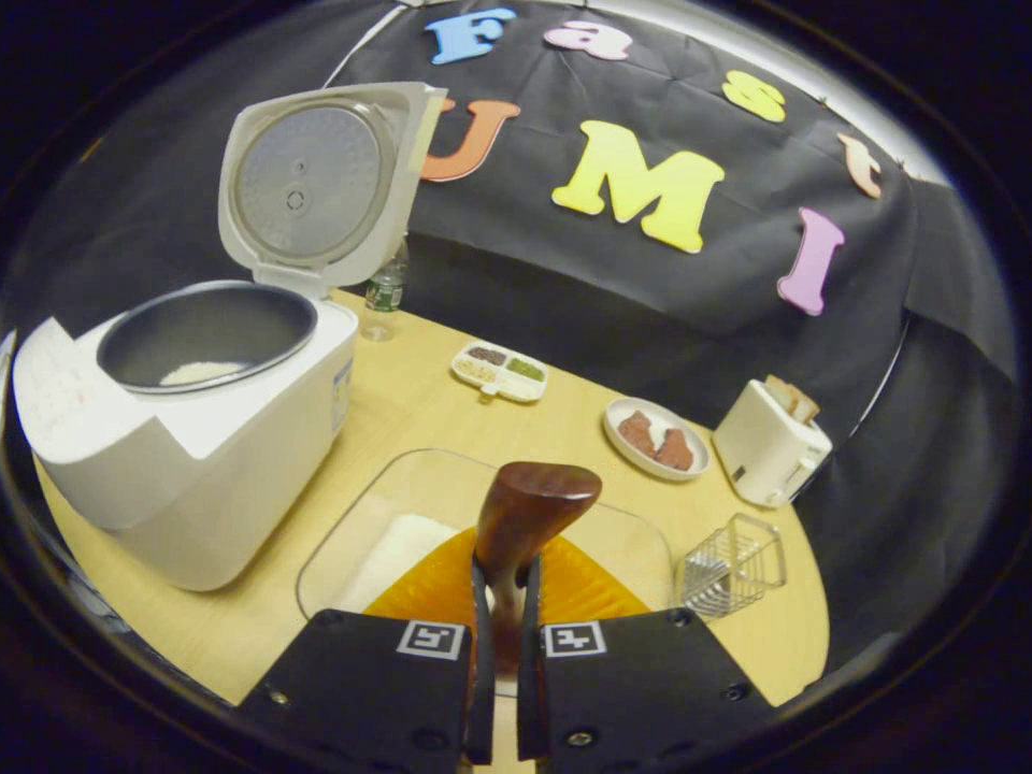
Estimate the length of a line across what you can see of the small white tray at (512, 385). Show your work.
Physical size ≈ 16.3 cm
Edges: (454, 358), (545, 386)
Size in the image = √((545 - 454)² + (386 - 358)²) = 95 px
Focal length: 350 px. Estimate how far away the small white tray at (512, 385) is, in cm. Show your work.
Distance = focal length · physical size / size in the image = 350 · 16.3 / 95 = 60.1 cm
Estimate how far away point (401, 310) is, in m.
0.807
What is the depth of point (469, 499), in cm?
33.0
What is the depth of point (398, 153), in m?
0.193
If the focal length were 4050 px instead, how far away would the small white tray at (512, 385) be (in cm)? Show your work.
Distance = focal length · physical size / size in the image = 4050 · 16.3 / 95 = 694.9 cm
